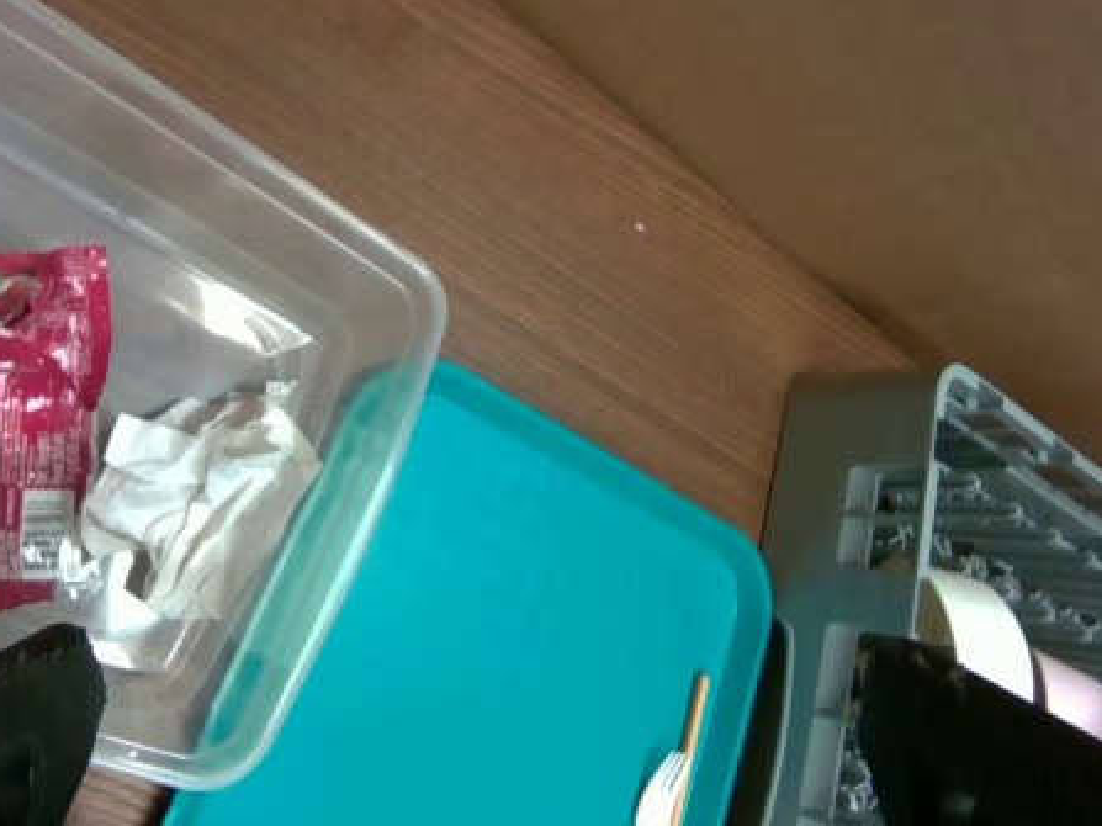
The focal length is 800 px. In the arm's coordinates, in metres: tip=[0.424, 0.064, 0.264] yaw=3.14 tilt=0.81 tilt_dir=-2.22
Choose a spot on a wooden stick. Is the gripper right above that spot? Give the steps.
Wooden stick: at (703, 679)
Spot straight below the gripper: (130, 555)
Error right in the image ≈ 0.321 m
Error up in the image ≈ -0.079 m
Image right, in the arm's axes = (cos(yaw), sin(yaw)) = (cos(3.14), sin(3.14)) = (-1.000, 0.002)
Image up, in the arm's axes = (-sin(yaw), cos(yaw)) = (-0.002, -1.000)
Move = error right * image right + error up * image up = 0.321 * (-1.000, 0.002) + (-0.079) * (-0.002, -1.000) = (-0.321, 0.080) m
Target = tip + move = (0.424, 0.064) + (-0.321, 0.080) = (0.103, 0.144) m
Distance to move = sqrt((-0.321)^2 + 0.080^2) = 0.331 m
Lined up (within 0.02 m)? 0.331 >= 0.02, so no
